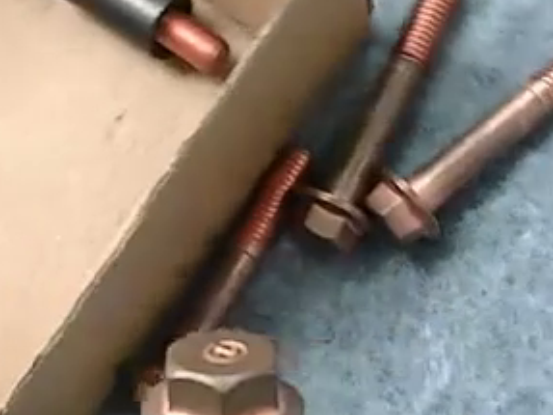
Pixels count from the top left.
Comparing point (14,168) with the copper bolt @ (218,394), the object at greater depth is point (14,168).
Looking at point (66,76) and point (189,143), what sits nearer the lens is point (189,143).
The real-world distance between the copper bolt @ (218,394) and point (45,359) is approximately 72 mm.
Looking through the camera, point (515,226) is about 207 mm away.
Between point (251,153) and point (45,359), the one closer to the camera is point (45,359).
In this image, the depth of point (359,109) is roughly 219 mm.
